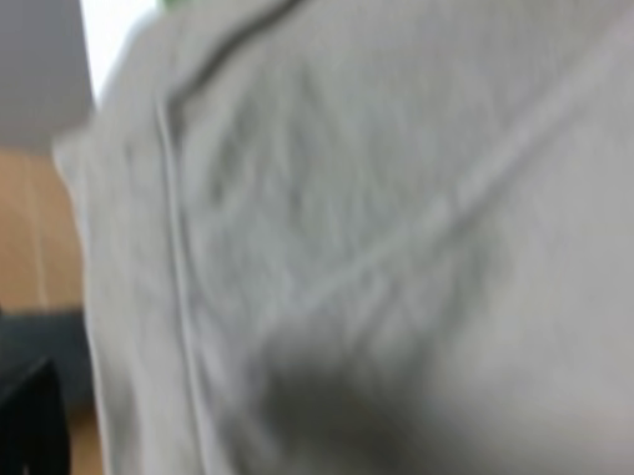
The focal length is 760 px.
Behind the surface at x=552, y=378, at a greater camera distance, sits the surface at x=280, y=392, by 3.2 cm.
